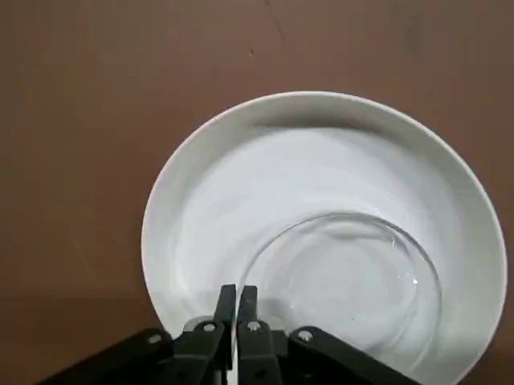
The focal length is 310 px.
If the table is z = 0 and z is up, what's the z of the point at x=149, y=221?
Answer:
17 mm
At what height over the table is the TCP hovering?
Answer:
33 mm
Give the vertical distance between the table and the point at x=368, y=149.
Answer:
0 mm
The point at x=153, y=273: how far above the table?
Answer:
16 mm
